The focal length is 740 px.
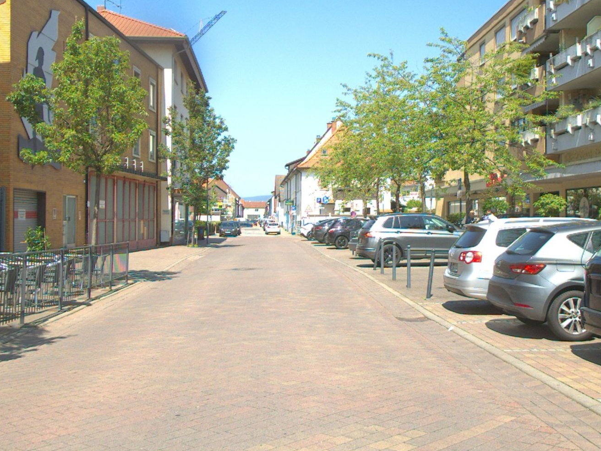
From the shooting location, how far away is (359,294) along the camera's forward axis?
15.7 meters

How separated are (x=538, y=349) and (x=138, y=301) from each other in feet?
28.3

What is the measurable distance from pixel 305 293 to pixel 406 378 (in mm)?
8820

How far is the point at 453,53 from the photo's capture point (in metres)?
30.3

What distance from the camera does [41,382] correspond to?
7.17 metres

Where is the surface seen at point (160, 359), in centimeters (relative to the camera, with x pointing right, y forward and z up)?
(-155, 822, -141)

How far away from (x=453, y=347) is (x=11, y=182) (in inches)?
734

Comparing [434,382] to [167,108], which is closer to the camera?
[434,382]

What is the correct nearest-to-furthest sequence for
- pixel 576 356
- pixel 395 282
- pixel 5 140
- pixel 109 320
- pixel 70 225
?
pixel 576 356 < pixel 109 320 < pixel 395 282 < pixel 5 140 < pixel 70 225

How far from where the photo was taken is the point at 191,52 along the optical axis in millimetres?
46374

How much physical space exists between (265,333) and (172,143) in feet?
115

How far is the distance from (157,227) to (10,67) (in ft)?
64.7

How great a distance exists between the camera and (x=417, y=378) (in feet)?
24.0

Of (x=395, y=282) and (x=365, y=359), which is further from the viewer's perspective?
(x=395, y=282)

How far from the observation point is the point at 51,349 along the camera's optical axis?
920 cm

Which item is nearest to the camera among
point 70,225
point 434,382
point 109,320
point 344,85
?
point 434,382

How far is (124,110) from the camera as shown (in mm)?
18023

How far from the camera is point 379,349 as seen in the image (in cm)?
906

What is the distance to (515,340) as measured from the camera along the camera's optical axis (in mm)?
9426

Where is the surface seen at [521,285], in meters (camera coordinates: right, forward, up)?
(2.84, 9.53, -0.74)

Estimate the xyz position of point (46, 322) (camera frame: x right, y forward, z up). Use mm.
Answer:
(-3940, 11463, -1427)

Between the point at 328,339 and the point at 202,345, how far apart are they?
165 centimetres

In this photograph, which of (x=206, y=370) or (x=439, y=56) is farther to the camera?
(x=439, y=56)
